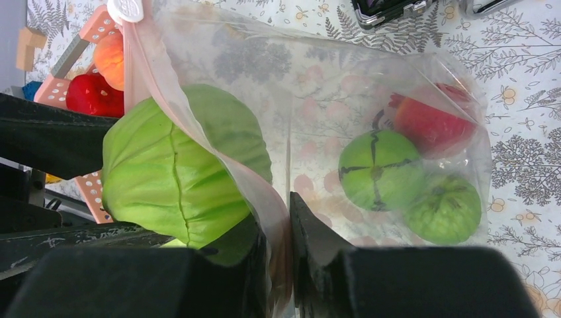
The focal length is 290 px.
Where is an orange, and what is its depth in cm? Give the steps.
Position in the image: (109, 59)
Edge pixels: (108, 34), (108, 84)
Apparent size = 84 - 34 = 50 px
Actual size: about 6.6 cm
Distance = focal length * actual size / apparent size = 290 * 6.6 / 50 = 38.3 cm
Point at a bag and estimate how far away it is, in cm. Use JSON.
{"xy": [370, 99], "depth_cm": 32.9}
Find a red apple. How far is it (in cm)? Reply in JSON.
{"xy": [433, 126], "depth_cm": 30.0}
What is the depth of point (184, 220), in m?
0.120
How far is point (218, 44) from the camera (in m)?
0.358
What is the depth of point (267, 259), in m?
0.099
